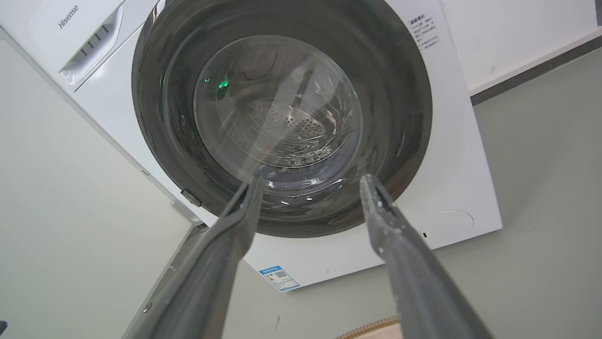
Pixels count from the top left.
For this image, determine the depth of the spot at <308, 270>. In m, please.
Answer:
0.706 m.
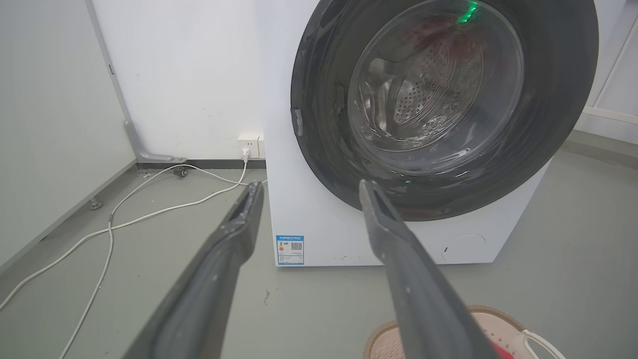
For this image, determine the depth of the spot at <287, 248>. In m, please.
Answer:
0.649 m.
